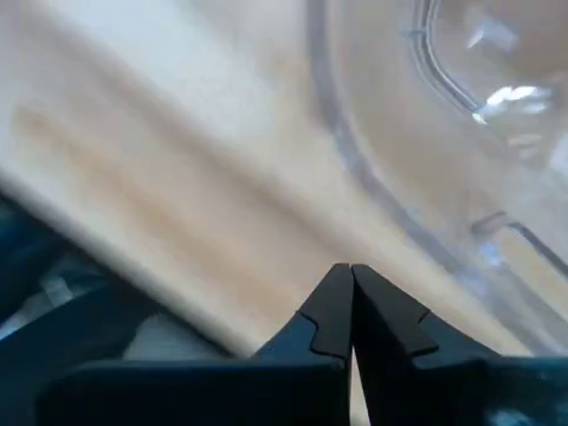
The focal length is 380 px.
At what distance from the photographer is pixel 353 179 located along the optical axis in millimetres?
158

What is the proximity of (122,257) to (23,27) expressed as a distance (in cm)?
11.5

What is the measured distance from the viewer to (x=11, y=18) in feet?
0.577

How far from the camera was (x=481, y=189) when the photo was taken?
14.4 centimetres

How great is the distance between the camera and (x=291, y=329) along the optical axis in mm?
68

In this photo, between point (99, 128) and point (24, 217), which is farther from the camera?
point (24, 217)

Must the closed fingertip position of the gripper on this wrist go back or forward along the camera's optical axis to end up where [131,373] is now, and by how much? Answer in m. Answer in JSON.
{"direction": "back", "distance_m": 0.072}

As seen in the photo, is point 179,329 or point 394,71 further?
point 179,329

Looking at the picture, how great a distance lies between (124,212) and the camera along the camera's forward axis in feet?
0.666

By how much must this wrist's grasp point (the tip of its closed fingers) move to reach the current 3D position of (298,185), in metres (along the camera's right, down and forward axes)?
(-0.014, -0.031, 0.059)

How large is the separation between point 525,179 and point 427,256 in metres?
0.050

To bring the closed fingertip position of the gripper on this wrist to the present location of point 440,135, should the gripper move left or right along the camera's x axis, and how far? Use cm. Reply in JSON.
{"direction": "right", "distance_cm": 3.9}

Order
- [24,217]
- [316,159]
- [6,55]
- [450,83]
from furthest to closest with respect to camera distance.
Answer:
[24,217] > [6,55] > [316,159] > [450,83]

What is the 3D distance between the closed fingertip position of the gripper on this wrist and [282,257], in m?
0.080

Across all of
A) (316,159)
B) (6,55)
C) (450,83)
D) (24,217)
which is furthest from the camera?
(24,217)

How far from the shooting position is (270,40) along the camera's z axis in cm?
14.5

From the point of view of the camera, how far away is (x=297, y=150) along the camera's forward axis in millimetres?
160

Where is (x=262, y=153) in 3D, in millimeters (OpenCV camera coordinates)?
(-9, -26, 166)

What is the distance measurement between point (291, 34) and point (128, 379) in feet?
0.441

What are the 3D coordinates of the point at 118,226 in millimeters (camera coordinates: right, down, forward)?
(-85, 7, 209)

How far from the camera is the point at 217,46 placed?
153 mm

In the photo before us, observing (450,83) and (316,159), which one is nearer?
(450,83)

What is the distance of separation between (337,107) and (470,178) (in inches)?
2.30

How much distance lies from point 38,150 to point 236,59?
119mm

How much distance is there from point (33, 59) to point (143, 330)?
0.148m

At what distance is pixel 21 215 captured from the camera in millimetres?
227

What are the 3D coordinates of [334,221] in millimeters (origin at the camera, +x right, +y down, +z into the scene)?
(23, 4, 169)
